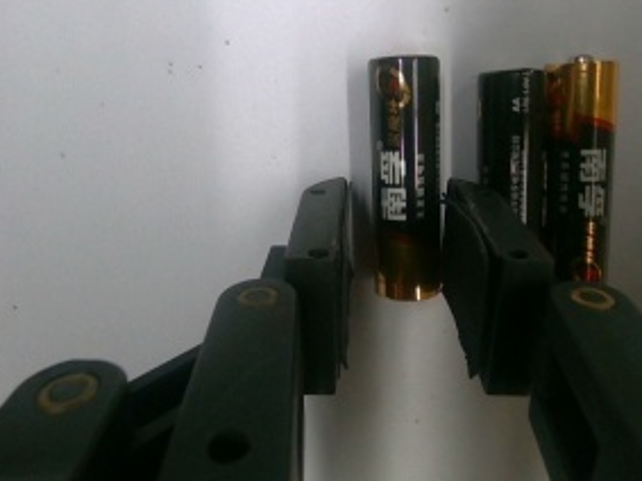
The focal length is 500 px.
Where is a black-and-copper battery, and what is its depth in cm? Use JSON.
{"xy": [402, 76], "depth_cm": 8.2}
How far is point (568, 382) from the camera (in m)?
0.063
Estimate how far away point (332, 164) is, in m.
0.109
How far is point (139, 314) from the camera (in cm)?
11.3
